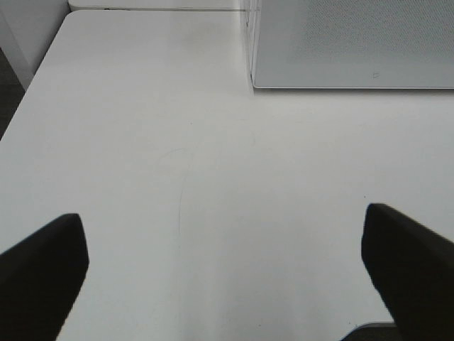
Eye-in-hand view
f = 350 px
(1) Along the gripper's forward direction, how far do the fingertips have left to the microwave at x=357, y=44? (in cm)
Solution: 40.2
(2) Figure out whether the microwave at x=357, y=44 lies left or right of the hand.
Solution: right
